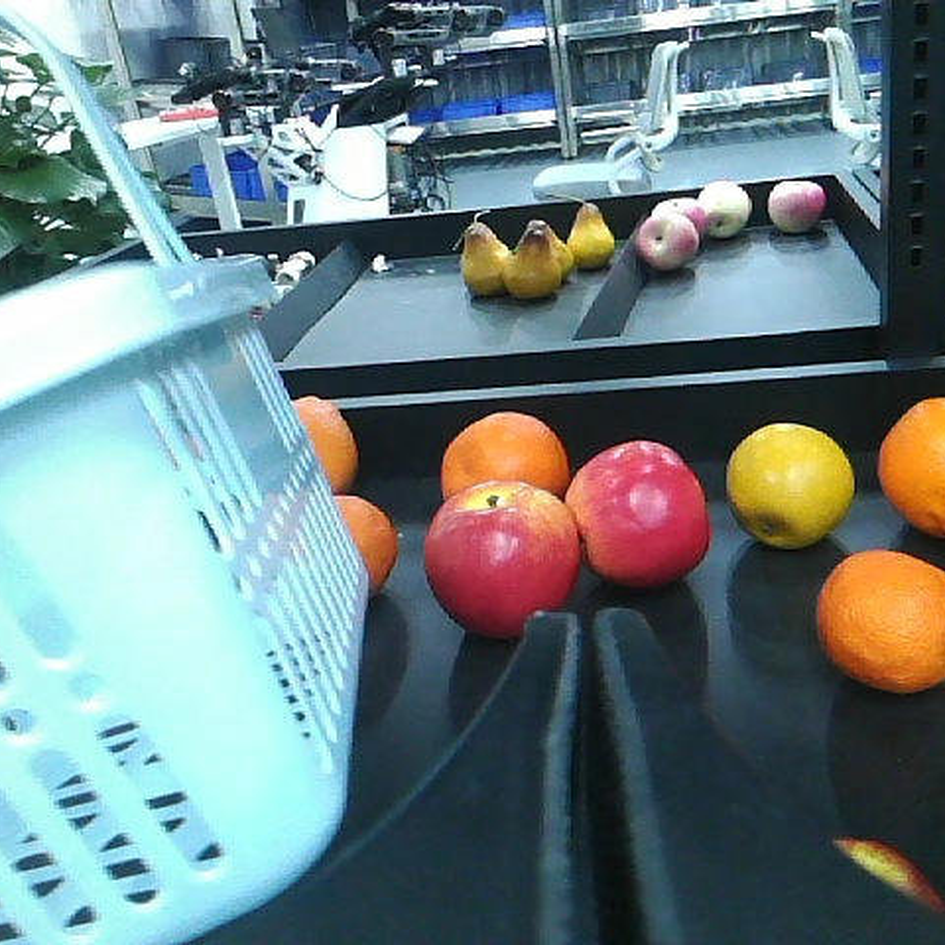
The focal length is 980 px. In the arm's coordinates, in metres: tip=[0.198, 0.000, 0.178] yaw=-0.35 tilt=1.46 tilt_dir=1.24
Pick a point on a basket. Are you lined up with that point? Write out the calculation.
Basket: at (132, 593)
Where the gripper would land if lowered vertically: below the image
Offset right in the image: about -0.123 m
Offset up in the image: about 0.123 m
Image right, in the arm's axes = (cos(yaw), sin(yaw)) = (cos(-0.35), sin(-0.35)) = (0.939, -0.343)
Image up, in the arm's axes = (-sin(yaw), cos(yaw)) = (0.343, 0.939)
Move = offset right * image right + offset up * image up = -0.123 * (0.939, -0.343) + 0.123 * (0.343, 0.939) = (-0.073, 0.158) m
New position = tip + move = (0.198, 0.000) + (-0.073, 0.158) = (0.125, 0.158) m
Length of the move = sqrt((-0.073)^2 + 0.158^2) = 0.174 m
Lined up (within 0.02 m)? 0.174 >= 0.02, so no
